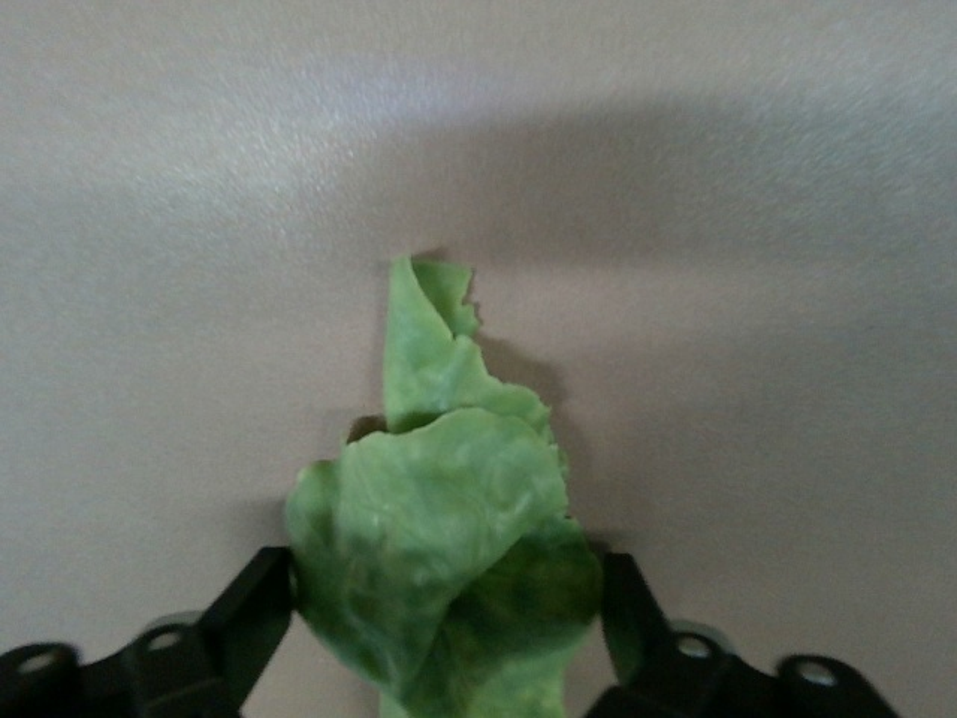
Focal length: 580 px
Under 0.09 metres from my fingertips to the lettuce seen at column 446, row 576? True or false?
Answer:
True
